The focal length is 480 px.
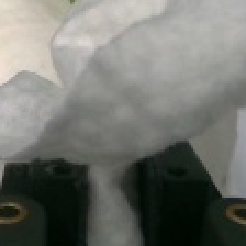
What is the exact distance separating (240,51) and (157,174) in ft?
0.088

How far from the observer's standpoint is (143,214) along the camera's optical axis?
0.085m

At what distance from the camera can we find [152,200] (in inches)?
3.17

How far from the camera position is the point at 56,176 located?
3.15 inches

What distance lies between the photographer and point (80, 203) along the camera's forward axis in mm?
81

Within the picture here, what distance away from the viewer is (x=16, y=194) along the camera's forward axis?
0.082 m

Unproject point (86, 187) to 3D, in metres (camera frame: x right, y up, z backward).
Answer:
(-0.007, -0.011, -0.085)

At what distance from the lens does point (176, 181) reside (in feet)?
0.258

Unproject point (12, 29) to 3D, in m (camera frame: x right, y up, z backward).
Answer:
(-0.023, 0.019, -0.095)

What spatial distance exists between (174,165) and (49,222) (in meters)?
0.023

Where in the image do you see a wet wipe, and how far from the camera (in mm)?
(200, 47), 63 mm

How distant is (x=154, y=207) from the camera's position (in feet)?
0.263

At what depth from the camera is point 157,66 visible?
0.063 metres
